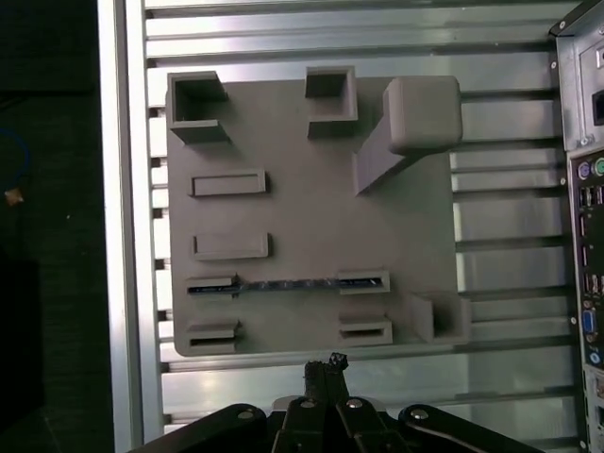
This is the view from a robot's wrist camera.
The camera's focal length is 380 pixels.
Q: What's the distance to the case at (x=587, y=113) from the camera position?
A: 11.1 in
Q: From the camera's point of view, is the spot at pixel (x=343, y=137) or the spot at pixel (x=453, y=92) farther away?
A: the spot at pixel (x=343, y=137)
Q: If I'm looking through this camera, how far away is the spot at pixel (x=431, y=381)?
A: 11.4 in
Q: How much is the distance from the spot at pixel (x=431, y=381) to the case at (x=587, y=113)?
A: 9.4 in
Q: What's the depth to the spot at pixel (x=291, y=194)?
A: 11.3 in
